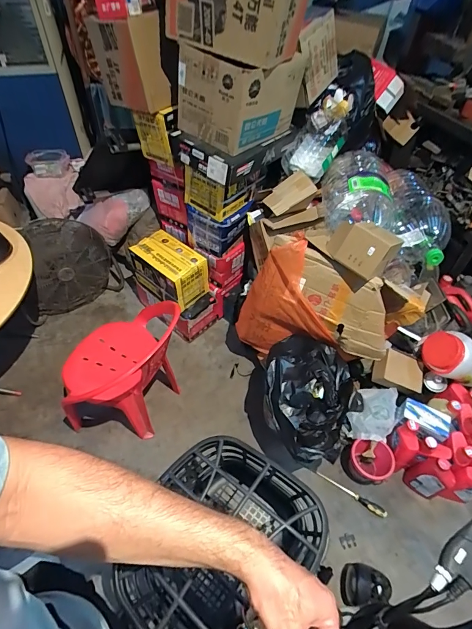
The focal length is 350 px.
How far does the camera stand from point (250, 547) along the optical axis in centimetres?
33.5

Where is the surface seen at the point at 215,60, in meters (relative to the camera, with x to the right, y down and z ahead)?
(-0.063, -0.786, 1.082)

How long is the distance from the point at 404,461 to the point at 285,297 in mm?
760

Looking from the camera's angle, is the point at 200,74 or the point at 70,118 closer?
the point at 200,74

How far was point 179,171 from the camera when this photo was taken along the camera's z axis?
1442 mm

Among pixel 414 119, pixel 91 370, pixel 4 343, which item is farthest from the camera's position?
pixel 414 119

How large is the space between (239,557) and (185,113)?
133.7cm

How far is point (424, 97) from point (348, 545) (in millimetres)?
2145

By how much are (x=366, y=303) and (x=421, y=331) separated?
0.470 metres

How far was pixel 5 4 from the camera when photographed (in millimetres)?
1525

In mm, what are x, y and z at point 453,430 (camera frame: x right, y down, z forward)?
(807, 430, 1302)

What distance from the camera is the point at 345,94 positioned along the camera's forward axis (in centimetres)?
147.4

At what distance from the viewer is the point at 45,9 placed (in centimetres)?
150.0

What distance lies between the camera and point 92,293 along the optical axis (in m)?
1.906

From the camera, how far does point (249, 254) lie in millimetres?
1648

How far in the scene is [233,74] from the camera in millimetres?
1054

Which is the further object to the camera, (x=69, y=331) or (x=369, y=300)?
(x=69, y=331)

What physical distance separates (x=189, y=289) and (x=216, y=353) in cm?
35.9

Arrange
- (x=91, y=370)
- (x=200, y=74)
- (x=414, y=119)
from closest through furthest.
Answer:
(x=200, y=74), (x=91, y=370), (x=414, y=119)

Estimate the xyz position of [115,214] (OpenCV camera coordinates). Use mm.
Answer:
(-597, -500, 1742)

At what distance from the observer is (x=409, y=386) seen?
1.407 metres

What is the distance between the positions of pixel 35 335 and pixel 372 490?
5.539 feet

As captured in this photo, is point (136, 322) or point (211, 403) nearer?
point (136, 322)
